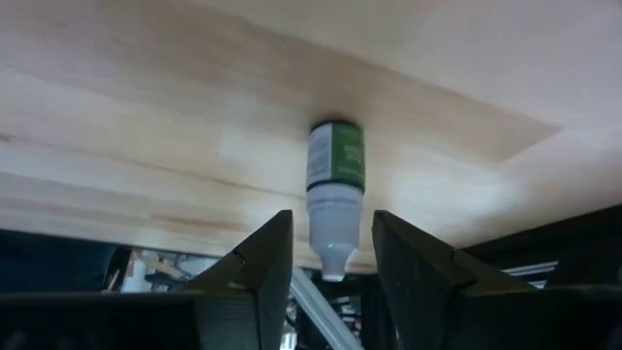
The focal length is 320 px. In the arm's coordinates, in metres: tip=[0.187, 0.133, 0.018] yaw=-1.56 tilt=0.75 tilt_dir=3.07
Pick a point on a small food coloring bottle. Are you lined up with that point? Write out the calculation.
Small food coloring bottle: at (334, 166)
Spot straight below the gripper: (342, 153)
Gap right in the image ≈ -0.004 m
Gap up in the image ≈ 0.022 m (measured in the arm's xy plane; from this camera angle, the point appears below the landing spot)
Image right, in the arm's axes = (cos(yaw), sin(yaw)) = (cos(-1.56), sin(-1.56)) = (0.011, -1.000)
Image up, in the arm's axes = (-sin(yaw), cos(yaw)) = (1.000, 0.011)
Move = gap right × image right + gap up × image up = -0.004 × (0.011, -1.000) + 0.022 × (1.000, 0.011) = (0.022, 0.004) m
Goal = tip + move = (0.187, 0.133) + (0.022, 0.004) = (0.209, 0.137) m
Length of the move = √(0.022² + 0.004²) = 0.022 m
Lined up (within 0.02 m)? 0.022 ≥ 0.02, so no
